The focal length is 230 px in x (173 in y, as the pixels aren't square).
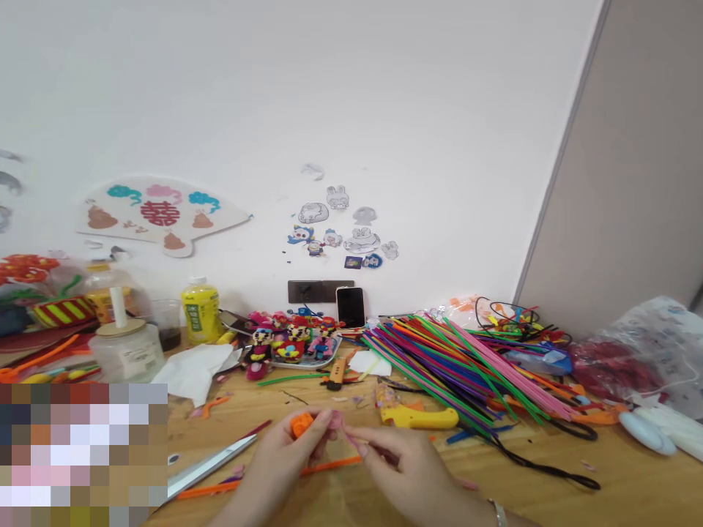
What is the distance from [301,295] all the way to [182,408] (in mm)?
324

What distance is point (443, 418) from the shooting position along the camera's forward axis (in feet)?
1.080

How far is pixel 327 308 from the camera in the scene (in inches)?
25.27

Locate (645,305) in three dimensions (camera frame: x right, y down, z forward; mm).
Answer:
(555, 105, 371)

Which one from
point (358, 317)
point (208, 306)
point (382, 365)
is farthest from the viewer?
point (358, 317)

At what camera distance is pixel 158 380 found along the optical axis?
18.20 inches

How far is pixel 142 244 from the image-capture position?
0.589 meters

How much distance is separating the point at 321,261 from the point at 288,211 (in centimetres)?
17.8

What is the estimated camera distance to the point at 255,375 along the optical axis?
45.3 centimetres

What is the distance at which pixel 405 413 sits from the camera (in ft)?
1.118

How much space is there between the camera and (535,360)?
43.5 cm

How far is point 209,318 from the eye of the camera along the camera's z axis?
571mm

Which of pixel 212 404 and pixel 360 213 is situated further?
pixel 360 213

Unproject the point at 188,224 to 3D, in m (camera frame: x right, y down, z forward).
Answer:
(-0.356, -0.115, 0.574)

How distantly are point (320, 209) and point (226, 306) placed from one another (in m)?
0.417

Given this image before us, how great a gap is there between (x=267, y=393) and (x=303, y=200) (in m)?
0.511

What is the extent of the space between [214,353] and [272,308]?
185mm

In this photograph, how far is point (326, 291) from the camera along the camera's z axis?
641 mm

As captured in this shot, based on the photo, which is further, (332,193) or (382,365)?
(332,193)

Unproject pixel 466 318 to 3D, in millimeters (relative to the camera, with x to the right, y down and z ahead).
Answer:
(316, 202, 607)

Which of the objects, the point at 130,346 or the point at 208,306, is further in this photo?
the point at 208,306

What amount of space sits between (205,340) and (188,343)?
0.040 metres

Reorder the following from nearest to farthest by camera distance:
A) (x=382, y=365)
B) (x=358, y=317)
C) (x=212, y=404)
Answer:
(x=212, y=404)
(x=382, y=365)
(x=358, y=317)
